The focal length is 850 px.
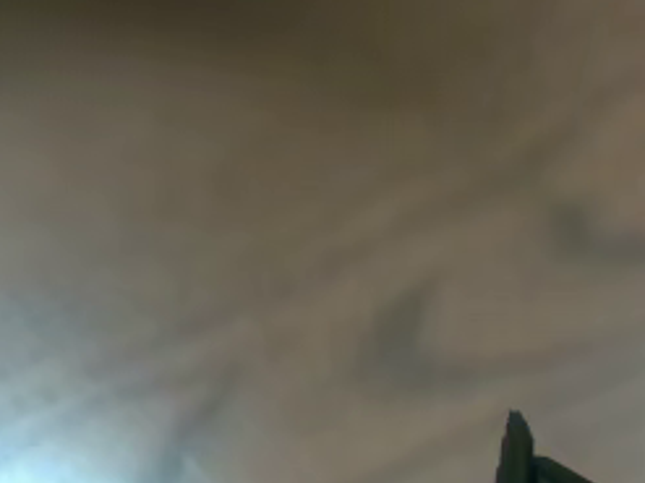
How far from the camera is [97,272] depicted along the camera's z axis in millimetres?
237

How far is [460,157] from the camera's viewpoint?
288mm

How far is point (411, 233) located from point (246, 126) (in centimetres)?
6.4

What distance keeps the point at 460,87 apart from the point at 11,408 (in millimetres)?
172

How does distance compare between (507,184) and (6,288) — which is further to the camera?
(507,184)

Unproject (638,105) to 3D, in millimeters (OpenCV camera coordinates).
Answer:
(103, -46, 317)

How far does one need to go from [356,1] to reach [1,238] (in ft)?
0.427

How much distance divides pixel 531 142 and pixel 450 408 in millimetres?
91

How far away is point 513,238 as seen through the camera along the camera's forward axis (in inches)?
11.72

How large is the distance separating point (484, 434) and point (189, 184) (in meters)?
0.130

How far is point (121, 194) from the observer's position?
23.9 centimetres

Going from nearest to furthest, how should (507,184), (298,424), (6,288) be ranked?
1. (6,288)
2. (298,424)
3. (507,184)

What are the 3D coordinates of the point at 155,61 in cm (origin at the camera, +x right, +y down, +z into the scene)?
(-4.8, -5.2, 24.2)

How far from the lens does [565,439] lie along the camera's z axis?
0.311 meters

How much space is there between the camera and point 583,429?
1.029ft

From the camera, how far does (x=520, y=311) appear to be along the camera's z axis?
0.300m

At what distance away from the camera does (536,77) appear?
0.980 feet

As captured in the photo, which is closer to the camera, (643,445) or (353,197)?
(353,197)

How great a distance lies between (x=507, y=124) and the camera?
0.295 metres

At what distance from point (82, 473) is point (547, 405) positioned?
15.8 cm

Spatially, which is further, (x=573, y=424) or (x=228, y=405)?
(x=573, y=424)

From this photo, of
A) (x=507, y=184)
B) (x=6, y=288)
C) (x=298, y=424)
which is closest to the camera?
(x=6, y=288)

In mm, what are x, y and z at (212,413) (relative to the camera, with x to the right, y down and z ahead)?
(-33, 52, 255)
